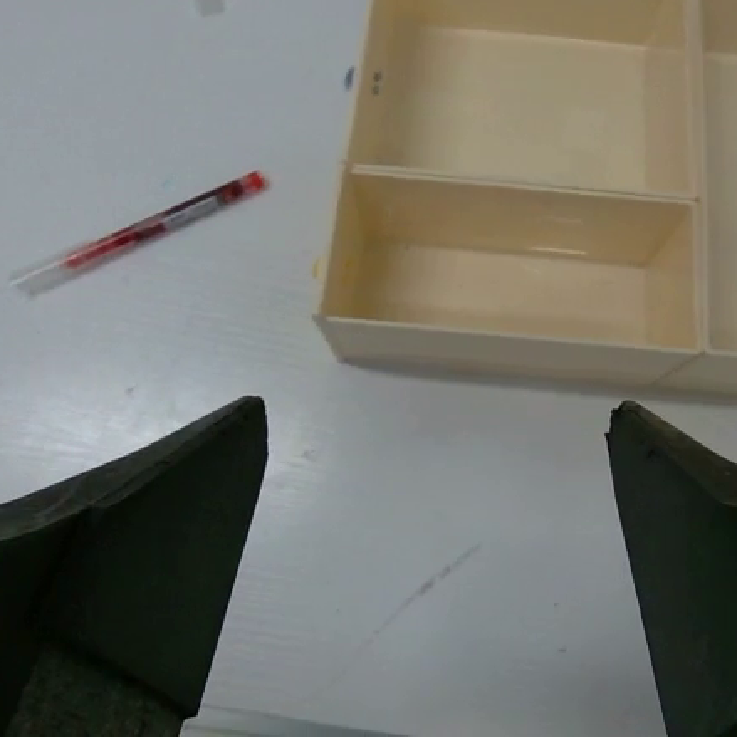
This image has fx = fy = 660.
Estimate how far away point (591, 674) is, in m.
0.304
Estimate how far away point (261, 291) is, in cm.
35.2
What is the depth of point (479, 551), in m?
0.318
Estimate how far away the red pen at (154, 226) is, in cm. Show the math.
True span ≈ 14.1 cm
Edge pixels: (19, 286), (263, 178)
Span in the image = √((263 - 19)² + (286 - 178)²) = 267 px
Depth = focal length × true span / span in the image = 660 × 14.1 / 267 = 34.9 cm
